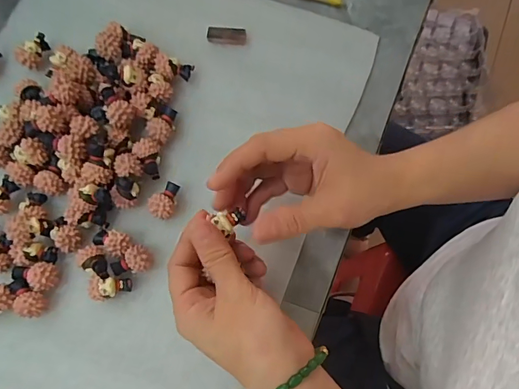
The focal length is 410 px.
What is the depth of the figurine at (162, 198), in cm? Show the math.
Opposite edges: (170, 181), (162, 220)
Real size ≈ 3.1 cm
Size in pixels = sqrt((170 - 162)^2 + (220 - 181)^2) = 40 px
Depth = focal length * real size / size in pixels = 410 * 3.1 / 40 = 31.8 cm
